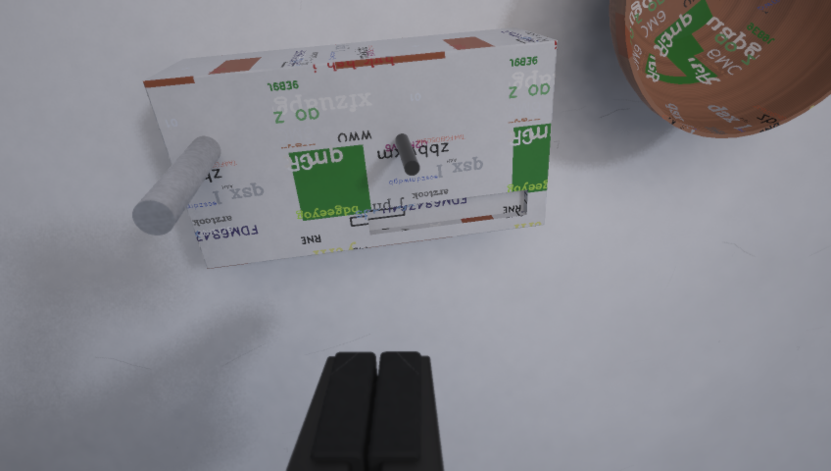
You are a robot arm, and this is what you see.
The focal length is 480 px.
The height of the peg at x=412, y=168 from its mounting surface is 24 millimeters.
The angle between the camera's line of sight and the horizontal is 60°.
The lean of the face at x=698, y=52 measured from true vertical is 43°.
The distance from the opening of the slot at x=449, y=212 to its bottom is 3 millimeters.
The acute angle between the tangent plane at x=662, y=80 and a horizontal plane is 55°.
